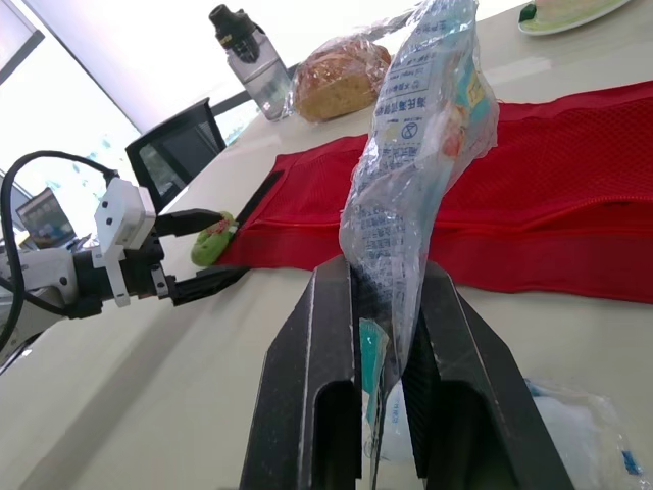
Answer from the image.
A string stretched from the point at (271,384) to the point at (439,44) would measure 0.075 m.
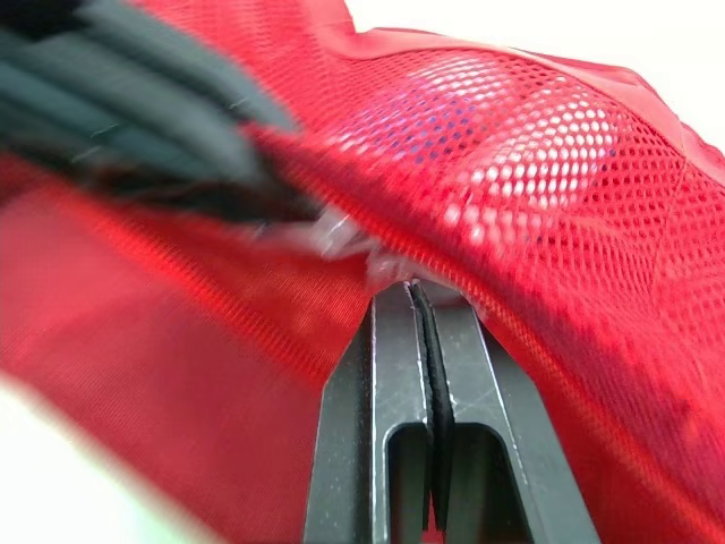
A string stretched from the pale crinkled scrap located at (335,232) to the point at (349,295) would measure 0.015 m.
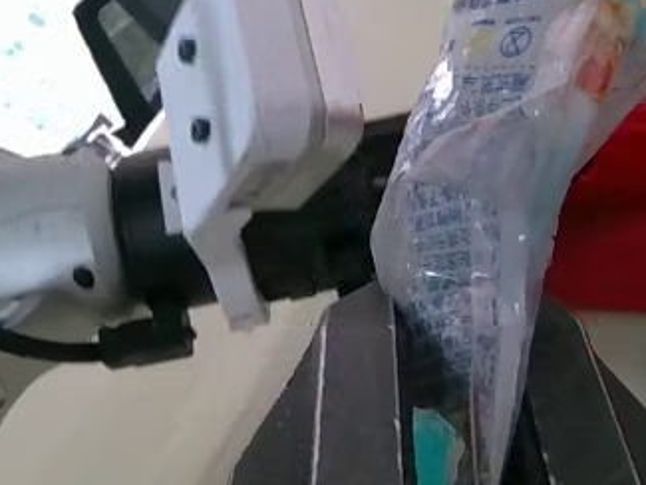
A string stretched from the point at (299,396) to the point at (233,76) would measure 0.104 m.
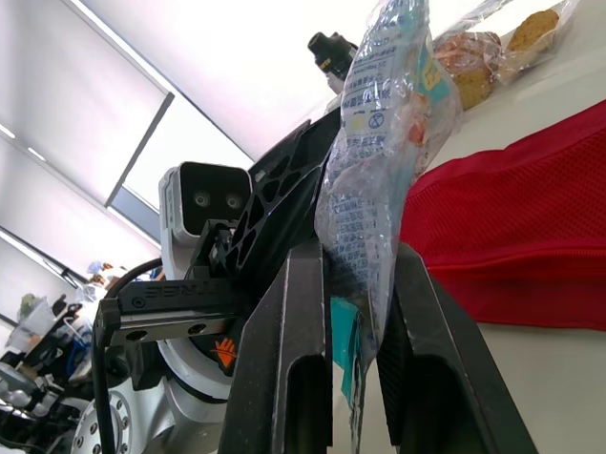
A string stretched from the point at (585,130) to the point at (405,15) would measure 0.282 m.
